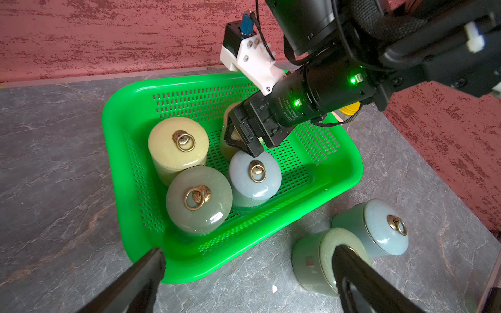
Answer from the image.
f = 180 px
For alignment with the green basket at [317, 155], the direction of travel is right.
Relative to the gripper's fingertips, the blue connector at [248, 24] is positioned 0.0 inches left, 4.9 inches up and 7.6 inches forward.
Depth-wise, along the approach, the green basket at [317, 155] lies in front of the fingers by 11.1 inches.
